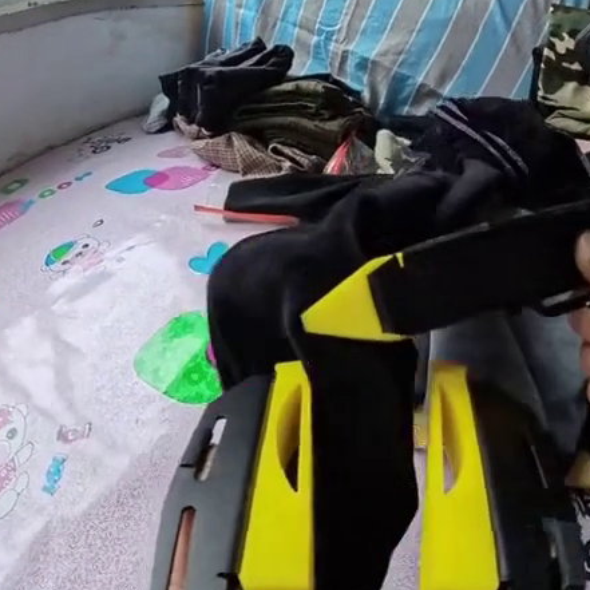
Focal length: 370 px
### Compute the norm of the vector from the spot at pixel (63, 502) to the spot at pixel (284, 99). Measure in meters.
That's roughly 0.786 meters.

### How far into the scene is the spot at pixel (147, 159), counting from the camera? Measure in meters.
Close to 0.876 meters.

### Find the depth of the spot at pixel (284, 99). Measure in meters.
The camera is 0.760 meters from the spot at pixel (284, 99).

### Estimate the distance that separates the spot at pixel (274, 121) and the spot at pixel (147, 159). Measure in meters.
They're about 0.335 meters apart.

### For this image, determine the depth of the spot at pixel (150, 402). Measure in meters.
It's about 0.365 meters away.

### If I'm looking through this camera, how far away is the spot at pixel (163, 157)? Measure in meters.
0.888 meters.

